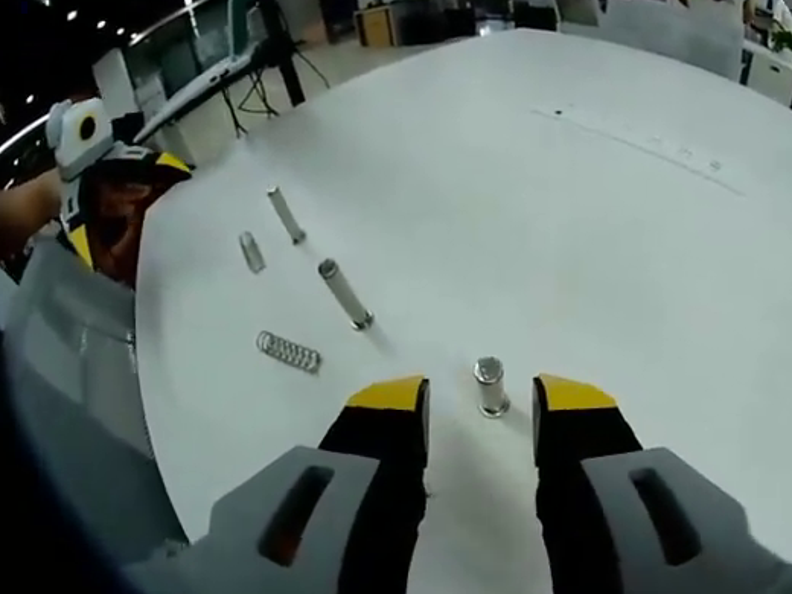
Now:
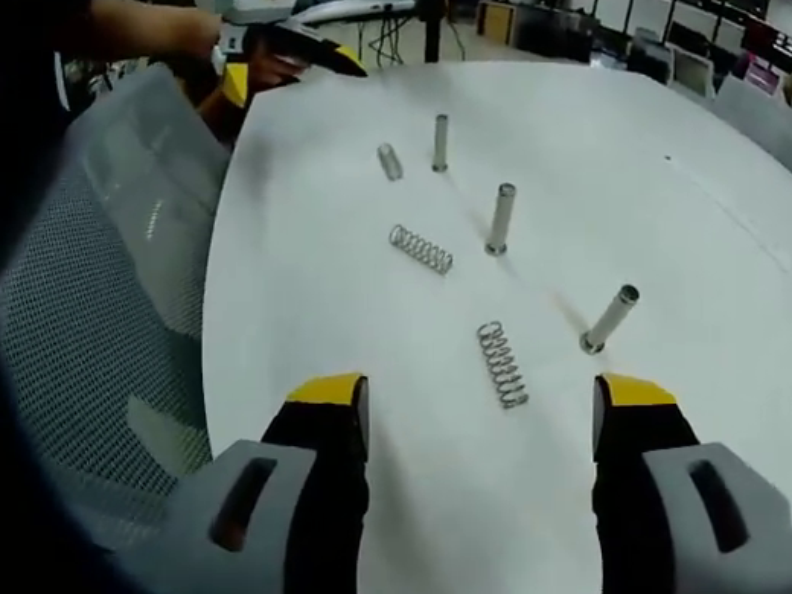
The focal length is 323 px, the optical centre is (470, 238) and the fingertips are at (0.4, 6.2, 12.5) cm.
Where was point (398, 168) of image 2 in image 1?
[259, 257]
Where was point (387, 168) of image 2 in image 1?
[250, 261]
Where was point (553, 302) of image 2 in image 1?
[439, 363]
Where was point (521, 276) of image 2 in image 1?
[395, 345]
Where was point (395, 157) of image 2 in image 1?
[255, 245]
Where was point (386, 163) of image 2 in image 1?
[248, 256]
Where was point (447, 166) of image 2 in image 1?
[305, 235]
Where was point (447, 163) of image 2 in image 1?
[304, 231]
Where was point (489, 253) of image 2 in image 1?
[358, 329]
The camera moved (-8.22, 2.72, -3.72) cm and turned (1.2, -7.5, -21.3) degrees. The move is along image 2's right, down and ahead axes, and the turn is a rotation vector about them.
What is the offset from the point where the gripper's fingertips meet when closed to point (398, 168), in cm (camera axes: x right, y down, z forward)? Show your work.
Match in image 1: (259, 257)
Lens distortion: too large to triangulate
Depth by eye ≈ 30.9 cm
Right of the camera ≈ -7.1 cm
Down from the camera ≈ -6.9 cm
From the fingertips = (right, down, depth) - fingertips = (-7.1, -6.9, 30.9) - (0.4, 6.2, 12.5) = (-7.5, -13.1, 18.4) cm
Between the fingers? no
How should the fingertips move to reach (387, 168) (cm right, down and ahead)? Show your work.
Match in image 1: (250, 261)
Lens distortion: too large to triangulate
Depth by eye ≈ 31.0 cm
Right of the camera ≈ -8.2 cm
Down from the camera ≈ -7.0 cm
From the fingertips = (right, down, depth) - fingertips = (-8.2, -7.0, 31.0) - (0.4, 6.2, 12.5) = (-8.6, -13.2, 18.5) cm
Between the fingers? no
